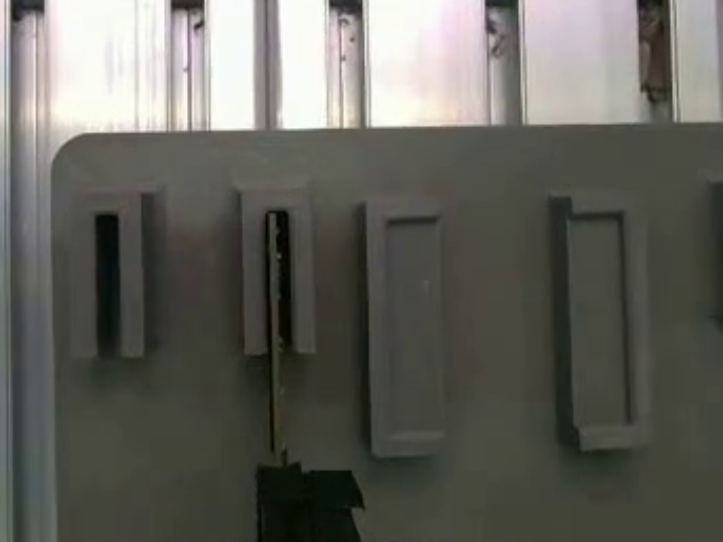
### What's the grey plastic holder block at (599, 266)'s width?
A grasp on the grey plastic holder block at (599, 266) requires a jaw opening of about 0.020 meters.

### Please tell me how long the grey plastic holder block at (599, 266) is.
Judging from the image, the grey plastic holder block at (599, 266) is about 0.059 meters long.

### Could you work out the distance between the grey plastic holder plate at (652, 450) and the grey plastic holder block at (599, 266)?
The segment joining the grey plastic holder plate at (652, 450) and the grey plastic holder block at (599, 266) has a length of 0.048 meters.

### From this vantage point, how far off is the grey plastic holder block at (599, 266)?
The depth of the grey plastic holder block at (599, 266) is 0.193 meters.

